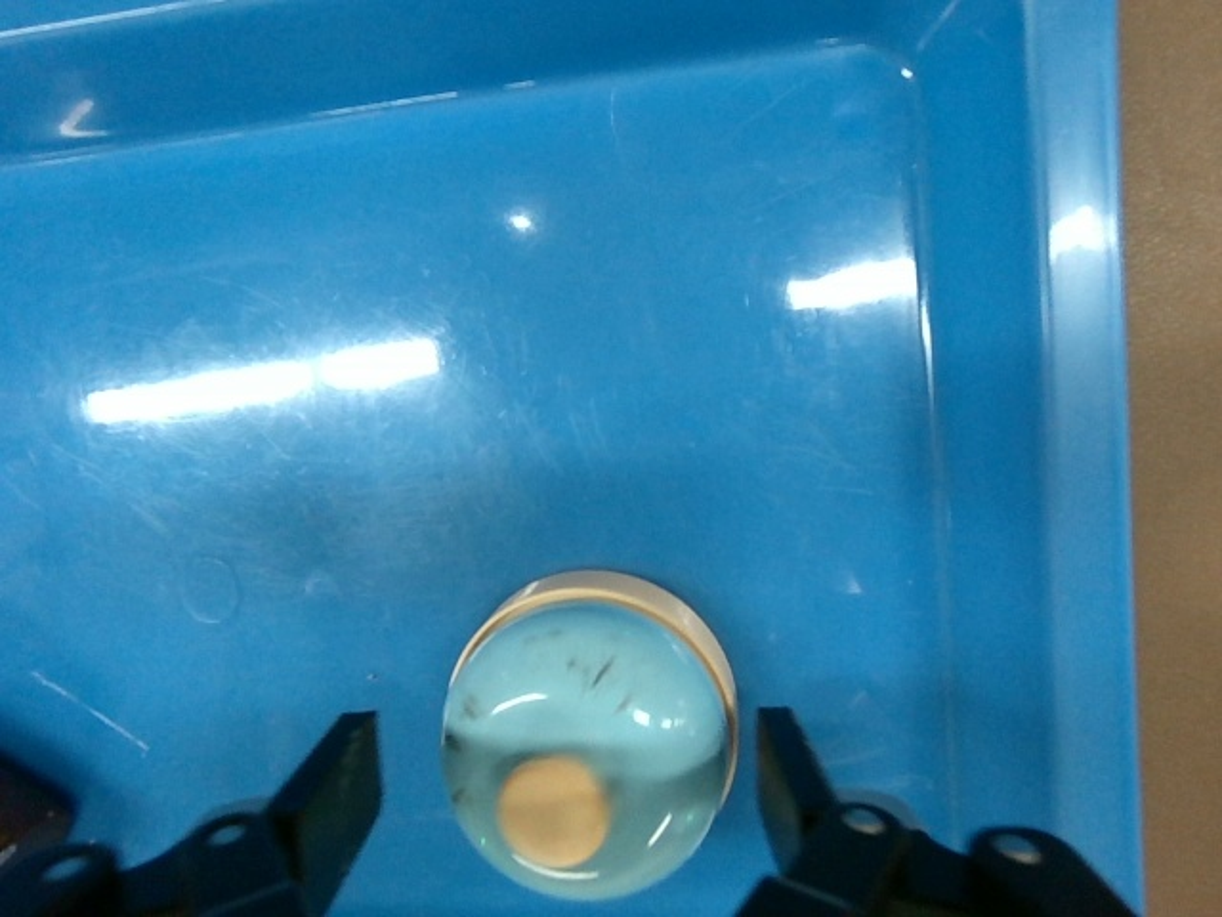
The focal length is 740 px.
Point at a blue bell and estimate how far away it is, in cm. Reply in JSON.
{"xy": [589, 755], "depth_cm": 13.2}
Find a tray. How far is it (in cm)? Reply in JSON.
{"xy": [573, 287], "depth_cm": 16.4}
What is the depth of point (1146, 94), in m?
0.148
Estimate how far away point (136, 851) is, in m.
0.194
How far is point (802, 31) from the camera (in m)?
0.149
